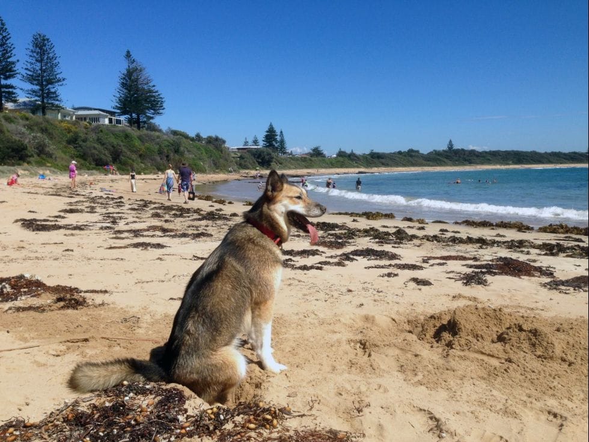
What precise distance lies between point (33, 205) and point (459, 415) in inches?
741

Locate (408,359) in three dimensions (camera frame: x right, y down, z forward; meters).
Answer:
(1.32, 1.60, 4.46)

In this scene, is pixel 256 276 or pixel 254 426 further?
pixel 256 276

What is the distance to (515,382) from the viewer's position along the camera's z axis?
3889mm

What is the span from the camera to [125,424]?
9.70ft

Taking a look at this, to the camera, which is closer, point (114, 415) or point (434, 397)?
point (114, 415)

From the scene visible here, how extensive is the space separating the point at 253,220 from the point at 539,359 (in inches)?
134

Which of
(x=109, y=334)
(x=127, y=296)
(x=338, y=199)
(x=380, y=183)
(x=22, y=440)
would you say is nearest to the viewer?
(x=22, y=440)

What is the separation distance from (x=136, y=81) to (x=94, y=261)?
7699 centimetres

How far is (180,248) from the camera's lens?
10.5 metres

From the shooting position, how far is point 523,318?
4805mm

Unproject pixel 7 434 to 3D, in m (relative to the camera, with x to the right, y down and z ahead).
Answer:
(-2.11, 1.57, 2.83)

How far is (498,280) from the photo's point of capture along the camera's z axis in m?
7.53

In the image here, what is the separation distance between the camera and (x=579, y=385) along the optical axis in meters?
3.68

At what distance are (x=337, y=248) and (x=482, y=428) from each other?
791 centimetres

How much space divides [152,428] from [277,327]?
261 centimetres

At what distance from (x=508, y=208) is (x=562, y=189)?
67.0 ft

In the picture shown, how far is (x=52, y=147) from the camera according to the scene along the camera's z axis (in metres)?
44.3

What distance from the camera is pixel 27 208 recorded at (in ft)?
52.5

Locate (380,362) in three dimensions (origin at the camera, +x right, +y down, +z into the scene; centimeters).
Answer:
(98, 163, 443)

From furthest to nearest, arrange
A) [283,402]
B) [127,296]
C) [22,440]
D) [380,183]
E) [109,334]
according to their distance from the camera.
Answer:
[380,183] > [127,296] > [109,334] > [283,402] > [22,440]

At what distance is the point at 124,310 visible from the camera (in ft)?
19.1

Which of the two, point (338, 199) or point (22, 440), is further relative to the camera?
point (338, 199)
